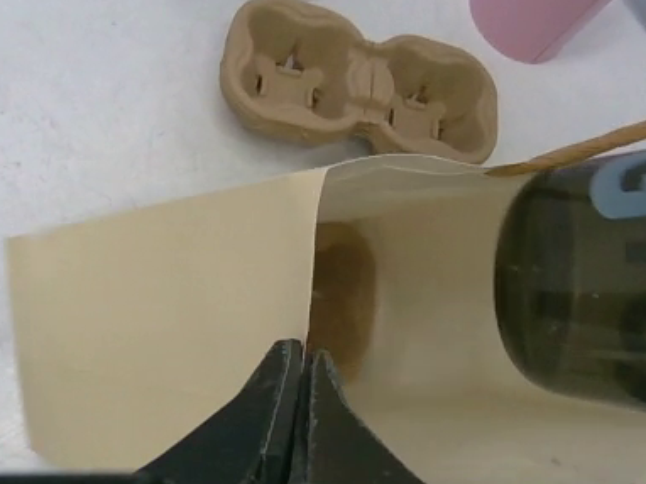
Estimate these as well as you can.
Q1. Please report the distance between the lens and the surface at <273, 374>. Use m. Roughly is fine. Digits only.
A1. 0.12

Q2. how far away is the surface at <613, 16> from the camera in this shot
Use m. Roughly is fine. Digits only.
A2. 0.71

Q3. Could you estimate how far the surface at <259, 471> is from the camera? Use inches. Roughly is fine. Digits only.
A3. 3

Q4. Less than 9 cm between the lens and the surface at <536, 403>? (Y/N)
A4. N

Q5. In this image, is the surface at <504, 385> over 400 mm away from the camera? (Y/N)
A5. N

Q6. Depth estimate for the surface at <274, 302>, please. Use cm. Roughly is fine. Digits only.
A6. 15

